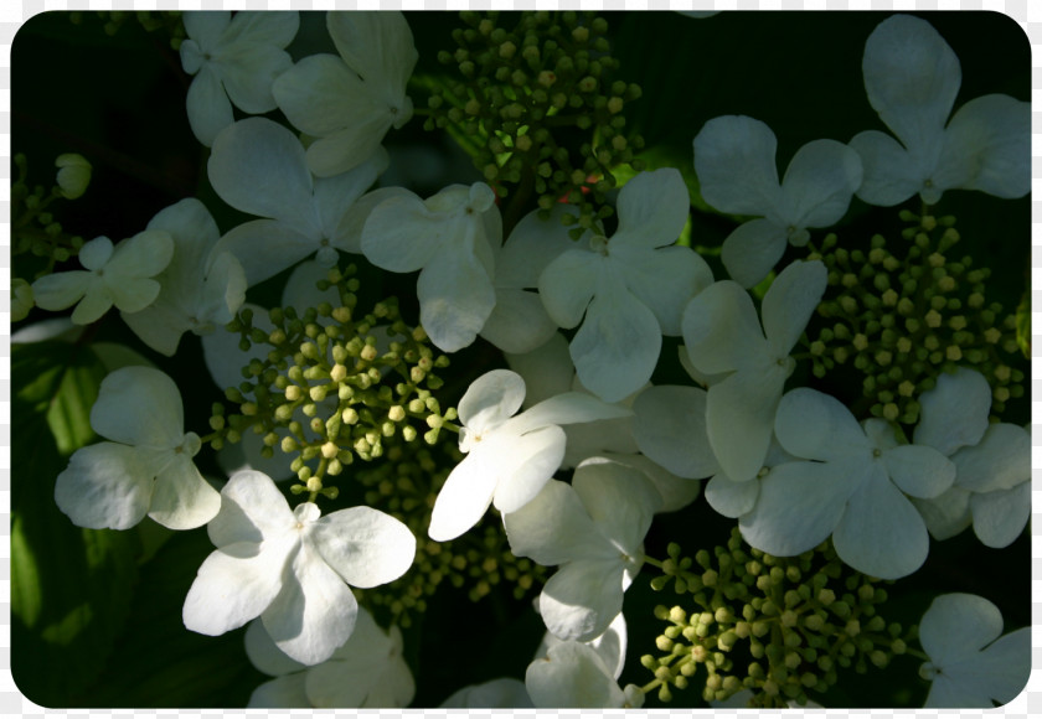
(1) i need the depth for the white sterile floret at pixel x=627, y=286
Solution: In this image, the depth of the white sterile floret at pixel x=627, y=286 is roughly 24.4 centimeters.
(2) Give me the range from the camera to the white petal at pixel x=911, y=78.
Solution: Relative to the camera, the white petal at pixel x=911, y=78 sits at a depth of 25.1 centimeters.
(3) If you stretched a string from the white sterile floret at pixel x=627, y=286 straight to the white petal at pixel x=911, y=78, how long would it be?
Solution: The distance separating the white sterile floret at pixel x=627, y=286 and the white petal at pixel x=911, y=78 is roughly 5.4 centimeters.
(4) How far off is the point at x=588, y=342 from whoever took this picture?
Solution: The estimated depth of the point at x=588, y=342 from the camera is 24.3 centimeters.
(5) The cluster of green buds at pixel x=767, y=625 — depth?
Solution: The distance from the camera to the cluster of green buds at pixel x=767, y=625 is 24.3 centimeters.
